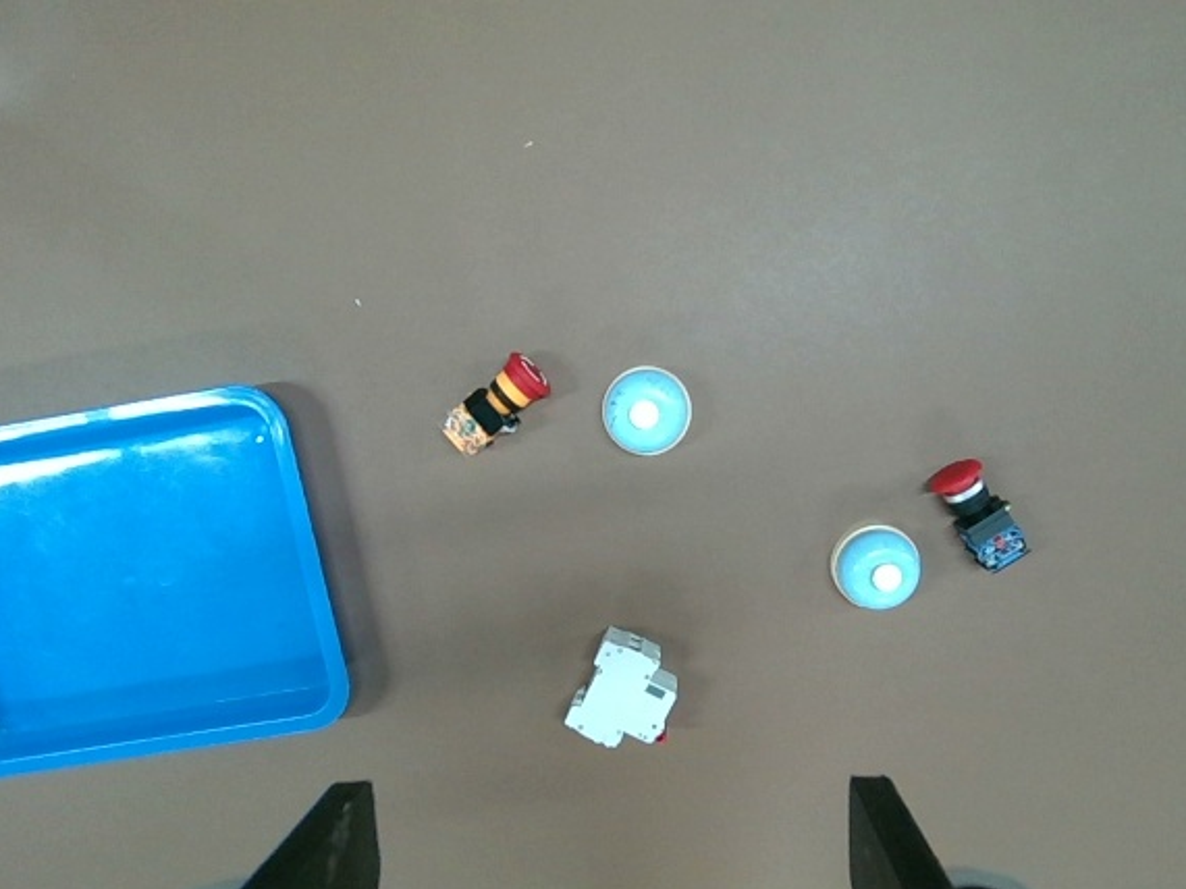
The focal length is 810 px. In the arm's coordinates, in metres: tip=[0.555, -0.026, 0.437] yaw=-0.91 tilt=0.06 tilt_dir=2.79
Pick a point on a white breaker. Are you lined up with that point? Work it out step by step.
White breaker: at (624, 692)
Spot straight below the gripper: (676, 493)
Offset right in the picture ≈ -0.039 m
Offset up in the picture ≈ -0.143 m
Picture right, in the arm's axes = (cos(yaw), sin(yaw)) = (cos(-0.91), sin(-0.91)) = (0.614, -0.790)
Picture up, in the arm's axes = (-sin(yaw), cos(yaw)) = (0.790, 0.614)
Move = offset right × picture right + offset up × picture up = -0.039 × (0.614, -0.790) + (-0.143) × (0.790, 0.614) = (-0.137, -0.057) m
Target = tip + move = (0.555, -0.026) + (-0.137, -0.057) = (0.418, -0.083) m
Length of the move = √((-0.137)² + (-0.057)²) = 0.148 m
Lined up (within 0.02 m)? 0.148 ≥ 0.02, so no
